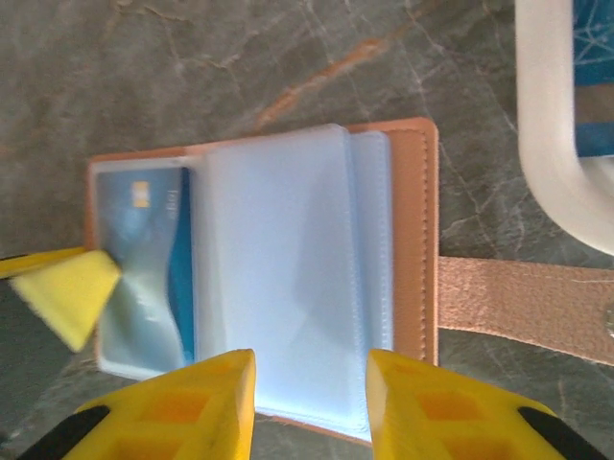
Question: am I lined up on the blue credit card near (144,219) to within 3 cm
(Y/N)
Answer: N.

